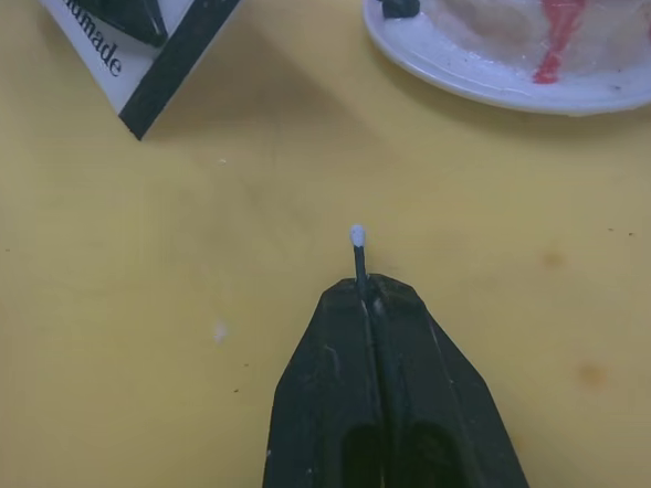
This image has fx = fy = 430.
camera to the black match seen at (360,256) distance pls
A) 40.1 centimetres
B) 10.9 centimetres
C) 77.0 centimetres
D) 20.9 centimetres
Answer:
B)
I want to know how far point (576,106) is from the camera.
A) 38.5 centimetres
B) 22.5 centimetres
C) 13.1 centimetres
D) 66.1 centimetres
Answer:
C)
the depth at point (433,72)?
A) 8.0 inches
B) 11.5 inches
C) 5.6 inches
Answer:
C)
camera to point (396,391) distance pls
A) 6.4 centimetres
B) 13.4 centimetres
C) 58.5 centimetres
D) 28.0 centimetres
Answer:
A)
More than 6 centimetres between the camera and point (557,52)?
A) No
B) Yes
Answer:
B)
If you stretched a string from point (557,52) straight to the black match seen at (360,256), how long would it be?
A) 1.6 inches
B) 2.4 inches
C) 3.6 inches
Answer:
C)
